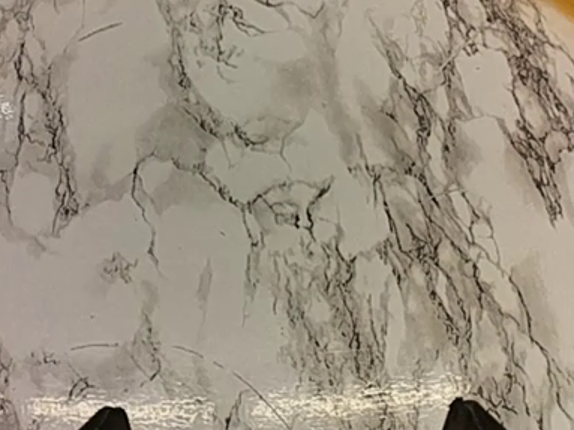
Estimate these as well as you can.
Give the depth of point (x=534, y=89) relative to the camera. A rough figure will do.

306 mm

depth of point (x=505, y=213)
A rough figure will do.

270 mm

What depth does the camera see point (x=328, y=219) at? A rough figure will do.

258 mm

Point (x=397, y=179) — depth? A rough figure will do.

270 mm

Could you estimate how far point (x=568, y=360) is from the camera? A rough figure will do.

242 mm

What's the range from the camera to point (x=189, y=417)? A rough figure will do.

216 mm

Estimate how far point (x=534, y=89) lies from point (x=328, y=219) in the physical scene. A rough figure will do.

171 mm

